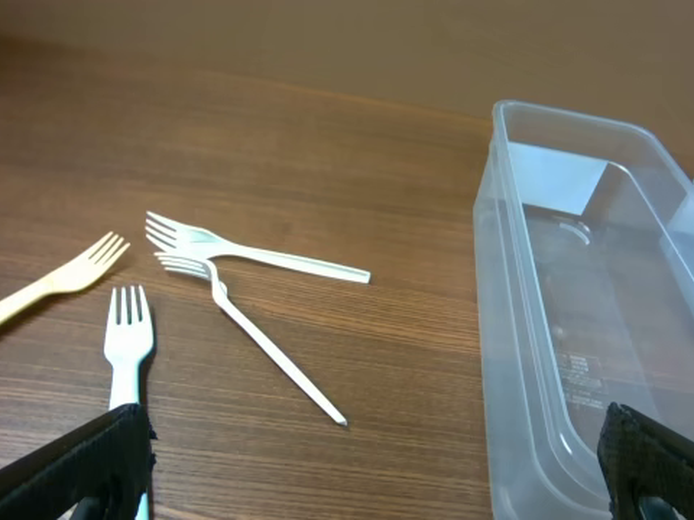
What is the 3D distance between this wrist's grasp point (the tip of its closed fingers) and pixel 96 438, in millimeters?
50

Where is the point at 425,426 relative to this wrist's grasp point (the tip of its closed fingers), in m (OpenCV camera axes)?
(0.039, 0.059, 0.164)

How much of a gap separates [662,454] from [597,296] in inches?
12.50

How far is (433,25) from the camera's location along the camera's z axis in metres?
0.525

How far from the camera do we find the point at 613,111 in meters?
0.555

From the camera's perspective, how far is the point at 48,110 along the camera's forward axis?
1.572 ft

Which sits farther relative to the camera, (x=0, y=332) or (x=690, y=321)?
(x=690, y=321)

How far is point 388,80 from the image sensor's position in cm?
57.5

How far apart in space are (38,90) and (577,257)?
1.837ft

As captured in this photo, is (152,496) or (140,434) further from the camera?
(152,496)

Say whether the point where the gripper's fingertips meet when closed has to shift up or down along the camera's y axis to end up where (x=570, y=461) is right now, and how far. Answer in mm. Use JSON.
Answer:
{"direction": "down", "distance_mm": 34}

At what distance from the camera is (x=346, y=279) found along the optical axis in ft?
1.117

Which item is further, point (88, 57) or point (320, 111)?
point (88, 57)

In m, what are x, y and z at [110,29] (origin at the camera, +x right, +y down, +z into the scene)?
(-0.286, -0.281, 0.587)

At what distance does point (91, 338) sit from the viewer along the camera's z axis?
0.924ft

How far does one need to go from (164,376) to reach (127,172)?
0.219m

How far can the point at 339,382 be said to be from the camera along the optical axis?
0.904ft

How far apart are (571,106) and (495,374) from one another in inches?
17.32

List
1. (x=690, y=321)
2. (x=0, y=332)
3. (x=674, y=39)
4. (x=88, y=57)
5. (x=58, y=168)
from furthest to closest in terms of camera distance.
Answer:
(x=88, y=57) > (x=674, y=39) > (x=58, y=168) > (x=690, y=321) > (x=0, y=332)

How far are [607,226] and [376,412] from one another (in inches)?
11.08

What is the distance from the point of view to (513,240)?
0.774 feet

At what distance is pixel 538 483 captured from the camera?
172 millimetres

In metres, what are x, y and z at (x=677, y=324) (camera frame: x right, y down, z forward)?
(0.246, 0.048, 0.330)

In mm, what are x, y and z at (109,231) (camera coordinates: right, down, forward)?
(-173, -21, 353)

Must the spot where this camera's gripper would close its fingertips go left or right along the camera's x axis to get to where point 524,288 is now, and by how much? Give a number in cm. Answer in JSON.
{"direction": "right", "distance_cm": 7.5}

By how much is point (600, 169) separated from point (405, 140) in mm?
208

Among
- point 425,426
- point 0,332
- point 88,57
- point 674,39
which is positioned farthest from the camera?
point 88,57
